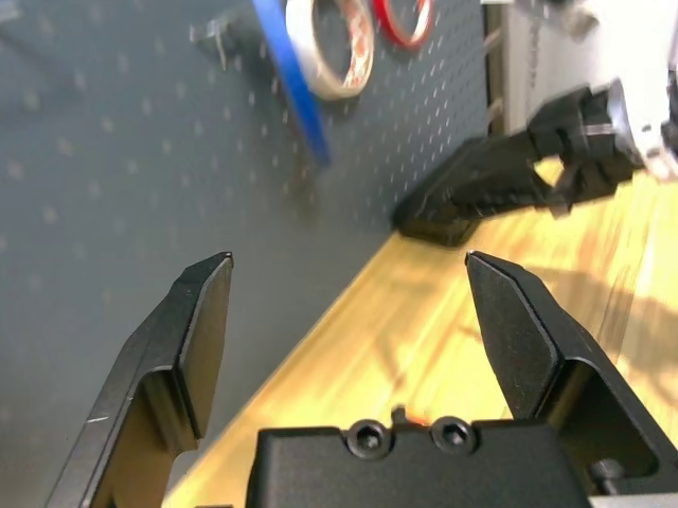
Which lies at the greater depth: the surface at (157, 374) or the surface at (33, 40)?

surface at (33, 40)

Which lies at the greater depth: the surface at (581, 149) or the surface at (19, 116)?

surface at (581, 149)

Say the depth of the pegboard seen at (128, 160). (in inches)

8.4

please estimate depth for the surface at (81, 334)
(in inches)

8.4

